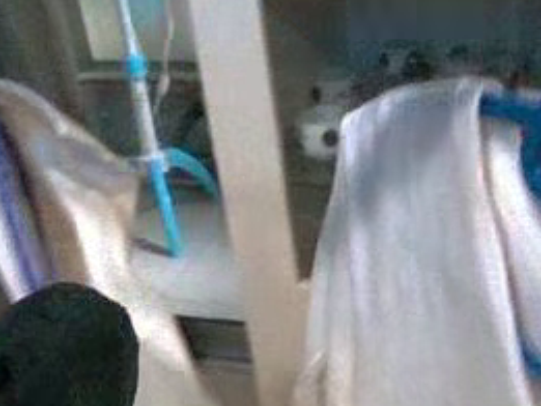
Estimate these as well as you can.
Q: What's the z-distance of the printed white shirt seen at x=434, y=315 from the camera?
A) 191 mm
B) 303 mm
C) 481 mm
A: B) 303 mm
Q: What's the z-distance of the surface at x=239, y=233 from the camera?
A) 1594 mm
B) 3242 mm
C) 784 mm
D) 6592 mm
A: C) 784 mm
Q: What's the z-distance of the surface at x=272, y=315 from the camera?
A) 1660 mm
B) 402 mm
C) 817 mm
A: C) 817 mm
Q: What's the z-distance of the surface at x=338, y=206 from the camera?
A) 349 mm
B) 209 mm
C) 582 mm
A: A) 349 mm
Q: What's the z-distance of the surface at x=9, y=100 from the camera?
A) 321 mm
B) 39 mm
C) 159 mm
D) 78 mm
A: A) 321 mm
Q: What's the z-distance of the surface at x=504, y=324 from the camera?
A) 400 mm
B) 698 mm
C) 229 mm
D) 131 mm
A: C) 229 mm
